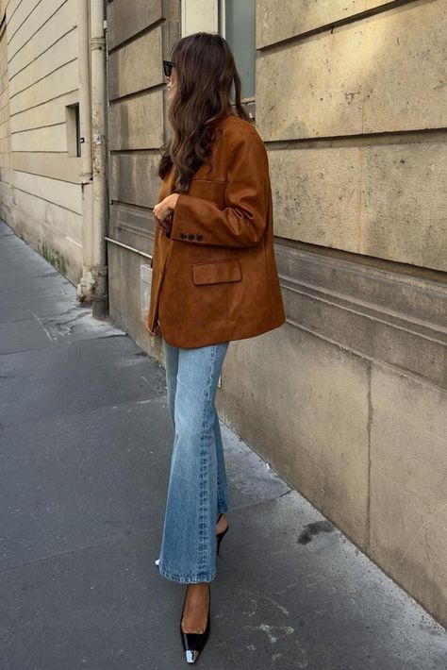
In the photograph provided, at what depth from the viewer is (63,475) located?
13.1ft

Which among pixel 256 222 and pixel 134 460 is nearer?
pixel 256 222

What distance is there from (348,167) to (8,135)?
15.6 meters

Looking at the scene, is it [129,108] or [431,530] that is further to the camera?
[129,108]

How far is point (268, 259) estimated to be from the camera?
2.60 meters

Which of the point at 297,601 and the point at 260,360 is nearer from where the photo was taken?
the point at 297,601

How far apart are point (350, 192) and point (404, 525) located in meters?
1.33

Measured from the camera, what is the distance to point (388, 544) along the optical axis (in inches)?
115

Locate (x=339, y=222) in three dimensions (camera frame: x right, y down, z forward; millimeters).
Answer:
(493, -477, 3164)

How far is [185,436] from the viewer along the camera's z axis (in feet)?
8.50

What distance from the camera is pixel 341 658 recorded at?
251cm

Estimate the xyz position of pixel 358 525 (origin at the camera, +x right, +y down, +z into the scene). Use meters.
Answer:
(0.56, 0.79, 3.12)

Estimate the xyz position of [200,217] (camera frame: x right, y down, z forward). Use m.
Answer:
(-0.07, -0.38, 2.41)

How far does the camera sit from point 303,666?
8.12 ft

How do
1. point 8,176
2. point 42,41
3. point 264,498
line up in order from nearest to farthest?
point 264,498, point 42,41, point 8,176

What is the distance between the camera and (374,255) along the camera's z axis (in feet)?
9.62

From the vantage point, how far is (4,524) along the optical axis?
3.48 m

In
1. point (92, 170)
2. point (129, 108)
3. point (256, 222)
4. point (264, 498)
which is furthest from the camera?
point (92, 170)

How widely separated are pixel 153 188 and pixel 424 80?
3.40 metres

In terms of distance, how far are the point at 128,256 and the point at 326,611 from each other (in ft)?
14.1

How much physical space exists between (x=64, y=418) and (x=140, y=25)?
308 centimetres

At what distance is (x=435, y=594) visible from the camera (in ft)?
8.73

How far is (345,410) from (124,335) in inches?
159
